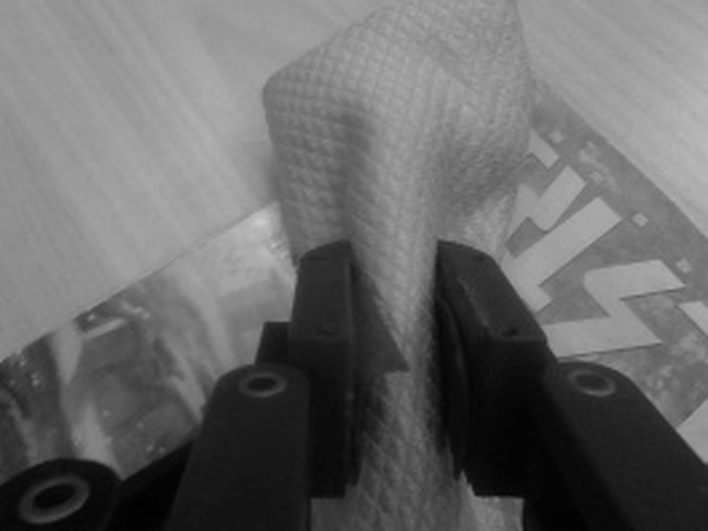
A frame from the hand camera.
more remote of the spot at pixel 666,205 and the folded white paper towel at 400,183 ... The spot at pixel 666,205.
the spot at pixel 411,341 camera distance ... 8.3 centimetres.
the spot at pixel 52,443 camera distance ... 10.3 centimetres.
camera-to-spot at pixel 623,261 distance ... 12.6 centimetres.
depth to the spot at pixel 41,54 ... 14.2 centimetres.
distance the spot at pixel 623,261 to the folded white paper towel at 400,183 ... 6.5 centimetres.
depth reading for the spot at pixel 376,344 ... 8.1 centimetres.
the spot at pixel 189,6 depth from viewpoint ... 15.3 centimetres.
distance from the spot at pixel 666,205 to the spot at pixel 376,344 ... 8.8 centimetres.
